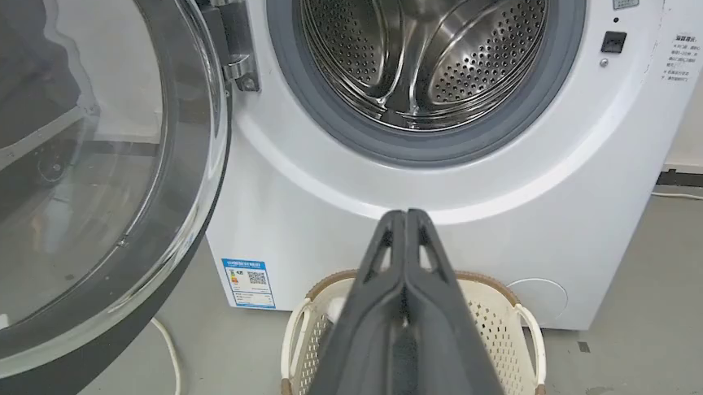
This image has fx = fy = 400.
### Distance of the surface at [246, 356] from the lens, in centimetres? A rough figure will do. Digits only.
66

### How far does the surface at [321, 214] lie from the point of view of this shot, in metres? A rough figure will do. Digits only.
0.56

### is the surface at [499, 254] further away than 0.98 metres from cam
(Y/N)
N.

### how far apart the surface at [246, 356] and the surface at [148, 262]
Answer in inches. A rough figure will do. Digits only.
15

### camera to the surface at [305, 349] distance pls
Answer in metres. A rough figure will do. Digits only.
0.53

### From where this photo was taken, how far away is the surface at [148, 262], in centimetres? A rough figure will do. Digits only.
33

